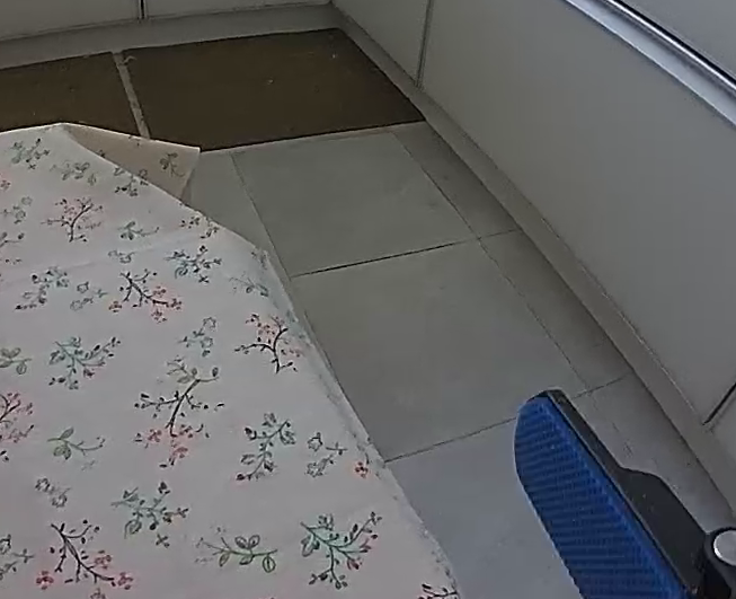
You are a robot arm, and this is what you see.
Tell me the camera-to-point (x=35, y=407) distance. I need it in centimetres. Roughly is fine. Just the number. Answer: 42
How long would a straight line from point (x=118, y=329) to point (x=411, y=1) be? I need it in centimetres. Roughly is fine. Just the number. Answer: 86
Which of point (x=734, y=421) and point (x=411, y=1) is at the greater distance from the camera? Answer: point (x=411, y=1)
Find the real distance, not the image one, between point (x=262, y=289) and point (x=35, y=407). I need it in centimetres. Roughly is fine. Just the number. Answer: 20
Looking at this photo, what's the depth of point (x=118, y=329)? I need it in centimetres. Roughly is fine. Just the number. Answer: 48
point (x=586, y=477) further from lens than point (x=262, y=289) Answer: No
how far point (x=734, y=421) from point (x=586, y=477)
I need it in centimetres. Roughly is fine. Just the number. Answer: 70
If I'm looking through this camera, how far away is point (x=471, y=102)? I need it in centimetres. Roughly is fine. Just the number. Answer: 104
